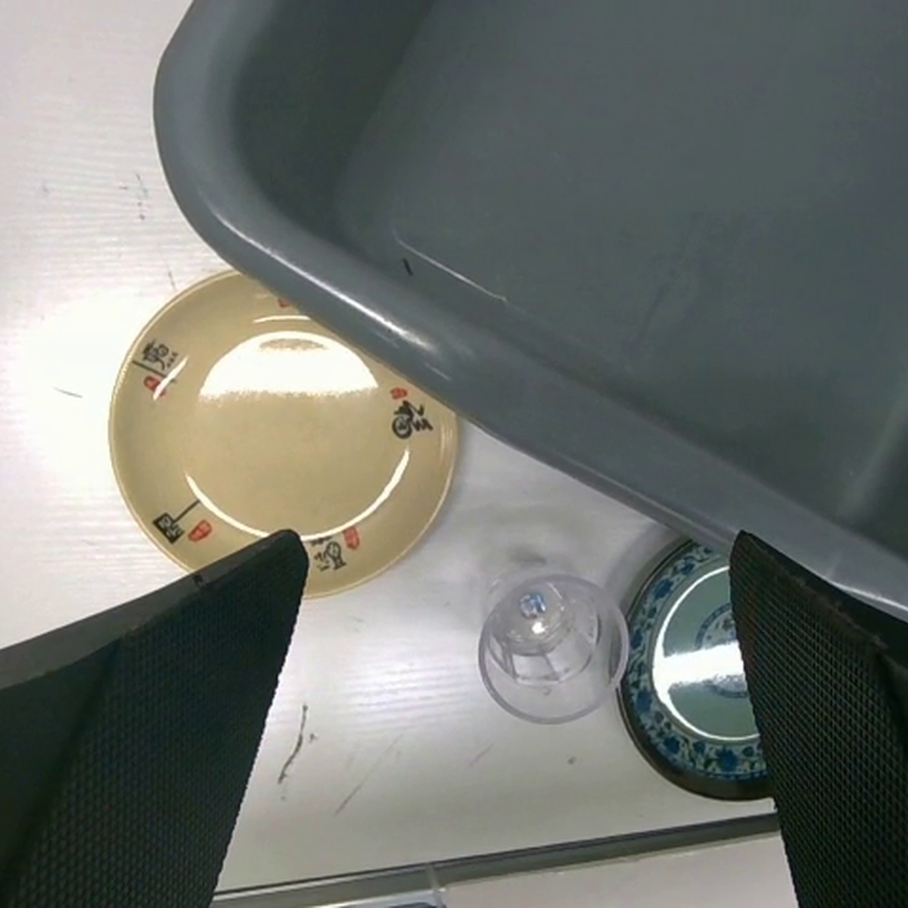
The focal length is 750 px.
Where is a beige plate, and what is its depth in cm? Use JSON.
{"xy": [280, 432], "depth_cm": 34.2}
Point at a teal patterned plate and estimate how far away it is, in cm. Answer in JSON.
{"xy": [704, 663], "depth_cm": 39.3}
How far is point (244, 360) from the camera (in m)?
0.336
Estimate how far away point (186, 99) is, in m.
0.196
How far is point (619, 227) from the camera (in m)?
0.362
